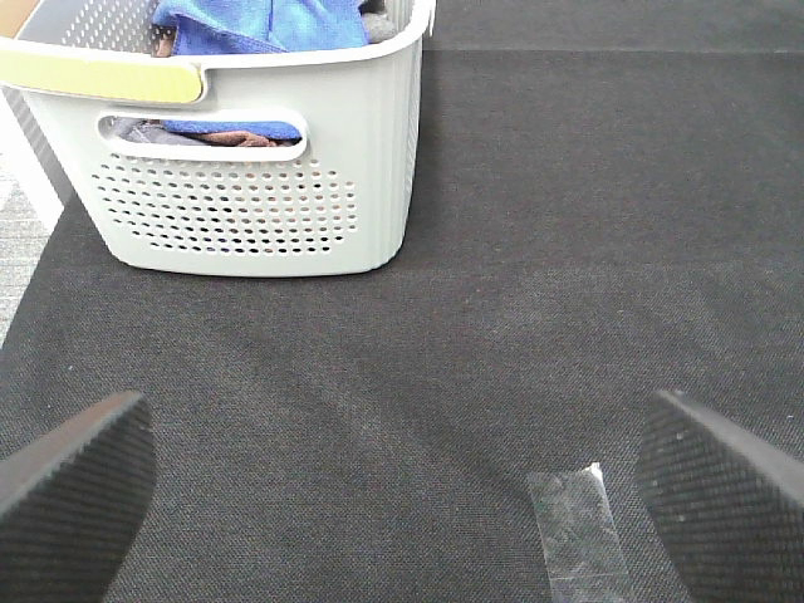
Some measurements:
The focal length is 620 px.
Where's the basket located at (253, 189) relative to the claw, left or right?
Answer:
left
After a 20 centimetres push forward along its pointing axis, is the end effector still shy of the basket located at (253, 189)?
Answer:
yep
